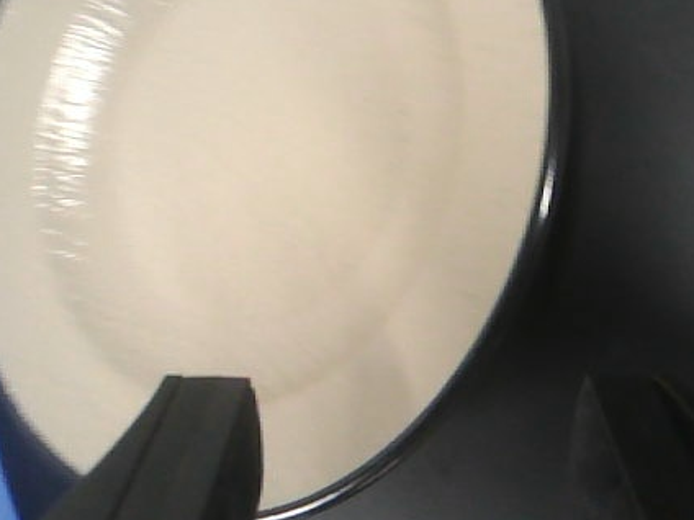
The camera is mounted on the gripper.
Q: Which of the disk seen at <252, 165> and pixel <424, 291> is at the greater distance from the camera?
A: The disk seen at <252, 165>.
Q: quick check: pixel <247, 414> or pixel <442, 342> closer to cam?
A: Pixel <247, 414>.
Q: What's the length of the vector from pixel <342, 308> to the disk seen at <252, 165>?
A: 6.2 centimeters.
